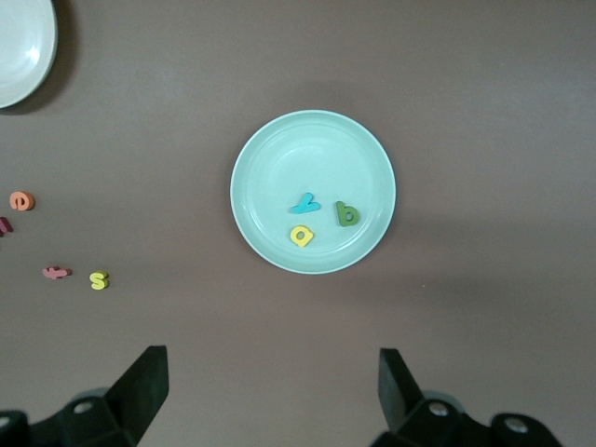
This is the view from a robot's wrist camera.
The width across the blue plate at (318, 154) works out to 7.8 inches.
